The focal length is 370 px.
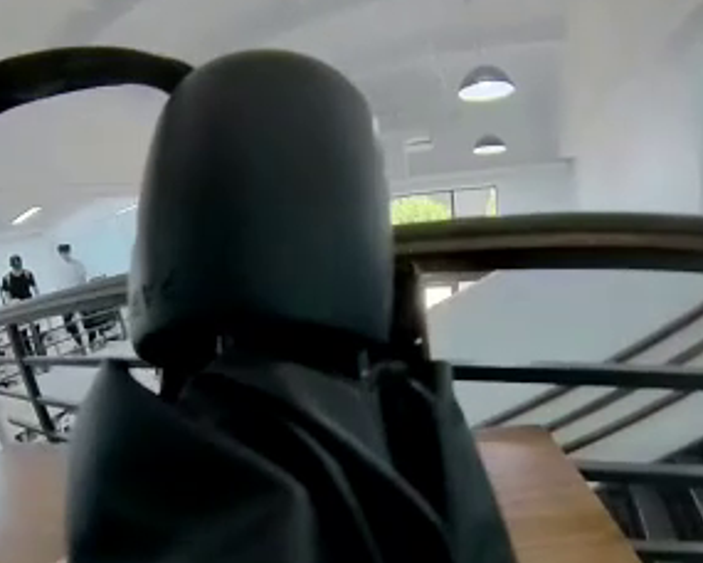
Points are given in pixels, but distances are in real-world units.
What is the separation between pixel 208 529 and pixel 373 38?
5285 mm

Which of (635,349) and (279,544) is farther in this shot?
(635,349)

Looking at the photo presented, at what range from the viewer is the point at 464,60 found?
485.4 cm

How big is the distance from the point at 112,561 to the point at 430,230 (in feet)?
1.77

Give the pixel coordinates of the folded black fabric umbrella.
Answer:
[260,470]

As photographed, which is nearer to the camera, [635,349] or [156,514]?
[156,514]

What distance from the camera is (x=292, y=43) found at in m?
4.29

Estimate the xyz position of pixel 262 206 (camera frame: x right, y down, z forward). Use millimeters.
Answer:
(-32, -29, 138)

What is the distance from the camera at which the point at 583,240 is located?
1.570 ft

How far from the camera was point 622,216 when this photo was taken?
1.548ft

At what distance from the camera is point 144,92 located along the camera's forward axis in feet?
13.64

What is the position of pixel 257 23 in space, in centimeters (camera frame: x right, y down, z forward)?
(-92.7, -289.5, 380.9)

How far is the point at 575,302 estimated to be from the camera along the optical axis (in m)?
1.68

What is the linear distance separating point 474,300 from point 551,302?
0.36m

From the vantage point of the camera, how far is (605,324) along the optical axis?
1.64 meters

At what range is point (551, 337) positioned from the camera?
169.2cm

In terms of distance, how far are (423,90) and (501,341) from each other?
16.334 feet
